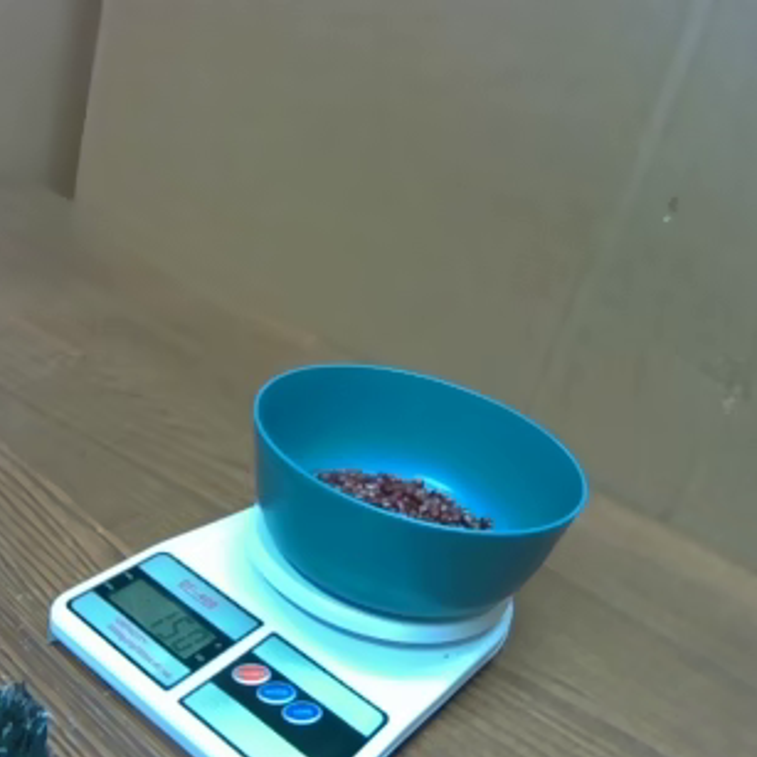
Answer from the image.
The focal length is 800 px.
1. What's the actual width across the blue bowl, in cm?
13.8
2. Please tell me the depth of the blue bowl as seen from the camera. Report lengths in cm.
45.9
